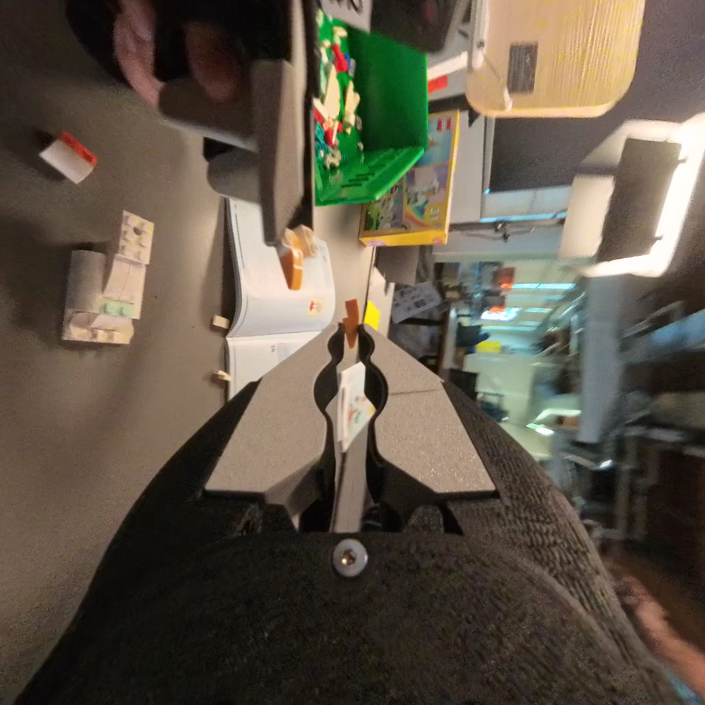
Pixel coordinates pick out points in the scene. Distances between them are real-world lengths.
* **direct distance the spot at pixel (252, 337)–the spot at pixel (27, 664):** 0.239 meters
* **the spot at pixel (568, 126) or the spot at pixel (696, 200) in front:** the spot at pixel (696, 200)
* **depth of the spot at pixel (380, 376):** 0.099 meters
